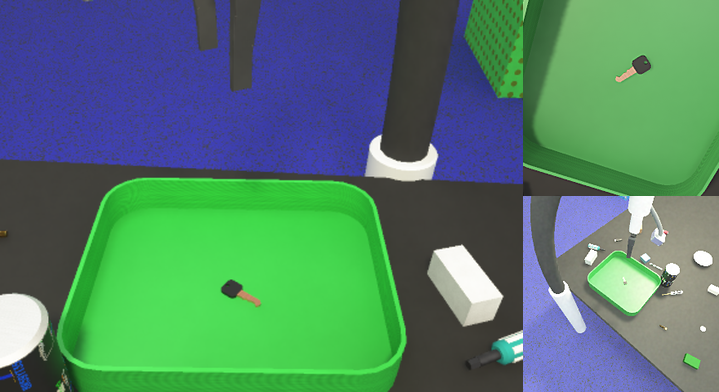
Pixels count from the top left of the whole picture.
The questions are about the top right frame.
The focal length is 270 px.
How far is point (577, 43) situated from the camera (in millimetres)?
325

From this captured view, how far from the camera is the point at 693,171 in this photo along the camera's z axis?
37.4 centimetres

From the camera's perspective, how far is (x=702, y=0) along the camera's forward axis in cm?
29.6

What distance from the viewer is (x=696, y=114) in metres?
0.343

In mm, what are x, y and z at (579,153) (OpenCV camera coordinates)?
(-53, 74, 376)

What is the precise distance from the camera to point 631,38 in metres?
0.317

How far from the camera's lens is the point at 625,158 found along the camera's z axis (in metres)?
0.373

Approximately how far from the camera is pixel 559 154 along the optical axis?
0.372m

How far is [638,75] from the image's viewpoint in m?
0.331

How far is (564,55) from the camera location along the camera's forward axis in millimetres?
331
